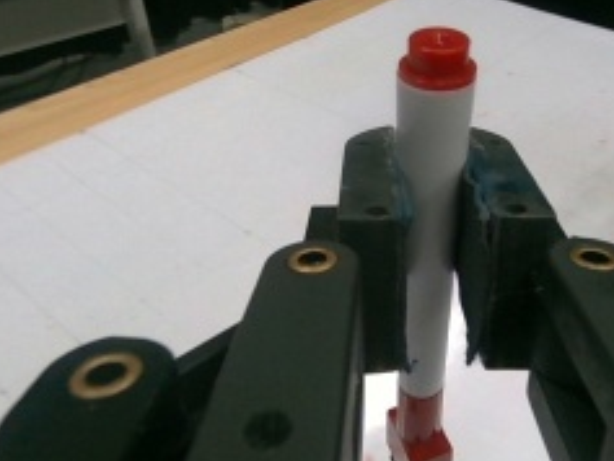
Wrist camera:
Looking through the camera, pixel (187,24) is about 76.0 in away.
Comparing pixel (221,327) with pixel (275,66), the object at greater depth is pixel (275,66).
The front-to-back separation from pixel (257,156) back to pixel (307,60) is 4.0 in.
Along the optical axis, pixel (343,14) lies beyond pixel (211,444) by 20.0 in.
